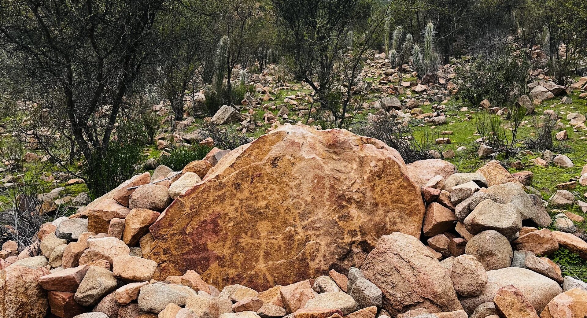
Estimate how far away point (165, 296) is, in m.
2.742
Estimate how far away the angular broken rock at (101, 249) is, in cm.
319.3
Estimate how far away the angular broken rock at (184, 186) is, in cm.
375.0
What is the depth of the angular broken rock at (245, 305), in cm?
281.6
